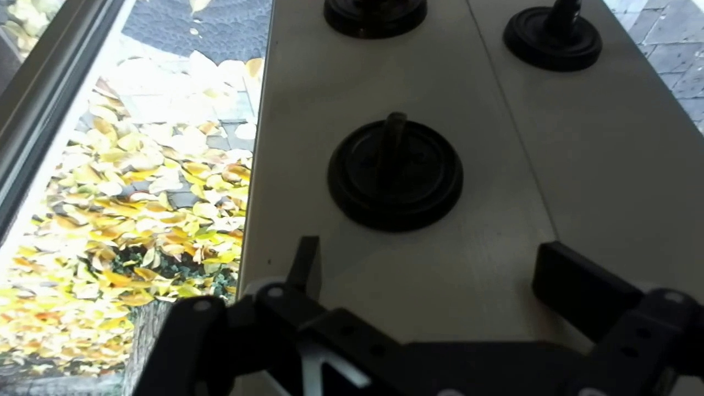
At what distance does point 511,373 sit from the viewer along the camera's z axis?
85 mm

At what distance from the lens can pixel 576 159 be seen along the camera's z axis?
0.742ft

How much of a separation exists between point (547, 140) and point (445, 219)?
89 millimetres

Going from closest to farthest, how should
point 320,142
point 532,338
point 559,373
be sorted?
point 559,373
point 532,338
point 320,142

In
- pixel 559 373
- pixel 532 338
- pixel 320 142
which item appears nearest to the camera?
pixel 559 373

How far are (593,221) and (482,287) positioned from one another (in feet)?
0.238

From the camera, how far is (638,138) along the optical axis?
0.783ft

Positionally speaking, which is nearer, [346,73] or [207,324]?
[207,324]

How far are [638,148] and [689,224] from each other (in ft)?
0.173

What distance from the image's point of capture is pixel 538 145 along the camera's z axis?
232 millimetres

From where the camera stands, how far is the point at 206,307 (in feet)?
0.344

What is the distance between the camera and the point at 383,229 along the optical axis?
188 millimetres

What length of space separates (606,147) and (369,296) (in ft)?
0.552

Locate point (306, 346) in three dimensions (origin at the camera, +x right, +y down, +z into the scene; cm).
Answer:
(-1.1, 3.4, 9.4)

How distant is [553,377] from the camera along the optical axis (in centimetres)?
8.4

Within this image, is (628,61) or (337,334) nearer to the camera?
(337,334)

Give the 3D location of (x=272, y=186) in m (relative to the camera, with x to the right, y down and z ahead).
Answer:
(-0.041, -0.007, 0.201)

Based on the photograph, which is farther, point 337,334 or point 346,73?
point 346,73

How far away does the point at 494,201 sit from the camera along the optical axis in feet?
0.672

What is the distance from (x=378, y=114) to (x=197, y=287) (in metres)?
3.309

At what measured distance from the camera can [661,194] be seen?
0.213 meters

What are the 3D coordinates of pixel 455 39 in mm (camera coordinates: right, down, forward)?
(72, -116, 290)

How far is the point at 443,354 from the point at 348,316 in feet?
0.075
